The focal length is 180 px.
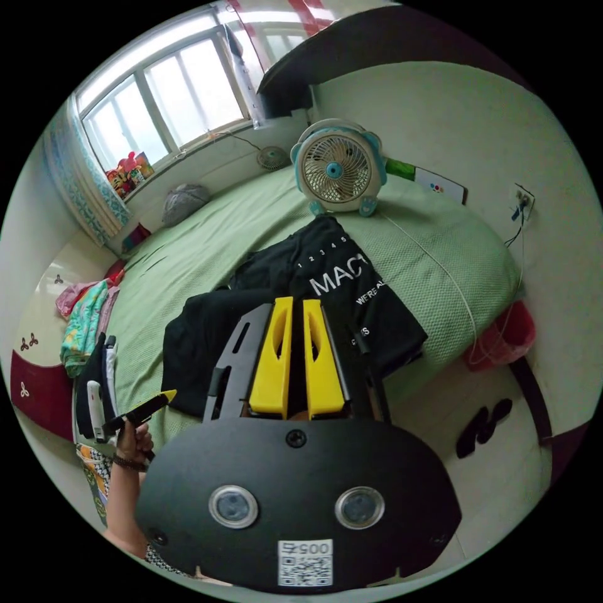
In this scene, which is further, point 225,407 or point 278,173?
point 278,173

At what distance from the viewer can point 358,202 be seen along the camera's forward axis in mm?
431

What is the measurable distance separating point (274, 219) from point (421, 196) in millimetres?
505

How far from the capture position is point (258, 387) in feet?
0.210

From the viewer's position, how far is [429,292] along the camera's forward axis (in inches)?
11.28

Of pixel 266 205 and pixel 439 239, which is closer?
pixel 439 239

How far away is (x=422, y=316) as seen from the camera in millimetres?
270

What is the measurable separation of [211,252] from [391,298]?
564 mm

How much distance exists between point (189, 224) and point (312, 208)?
0.826 meters

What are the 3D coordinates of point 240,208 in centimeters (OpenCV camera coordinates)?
(-29.9, -46.0, 73.4)

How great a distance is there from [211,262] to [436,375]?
0.654 m

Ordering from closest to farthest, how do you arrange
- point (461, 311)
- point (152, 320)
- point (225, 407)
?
point (225, 407)
point (461, 311)
point (152, 320)

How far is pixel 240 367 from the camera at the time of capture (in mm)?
71

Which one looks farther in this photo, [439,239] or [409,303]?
[439,239]

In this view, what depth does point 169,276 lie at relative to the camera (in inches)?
21.82

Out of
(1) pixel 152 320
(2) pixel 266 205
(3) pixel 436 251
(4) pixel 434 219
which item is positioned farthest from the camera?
(2) pixel 266 205

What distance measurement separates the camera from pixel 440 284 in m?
0.288

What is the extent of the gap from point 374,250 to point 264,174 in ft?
3.724

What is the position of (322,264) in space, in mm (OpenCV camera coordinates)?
(34, -73, 309)

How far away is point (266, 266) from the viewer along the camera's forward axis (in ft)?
1.071

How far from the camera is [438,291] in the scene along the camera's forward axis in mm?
282

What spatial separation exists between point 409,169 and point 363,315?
81.3cm

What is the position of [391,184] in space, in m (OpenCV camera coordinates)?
(0.332, -0.451, 0.523)
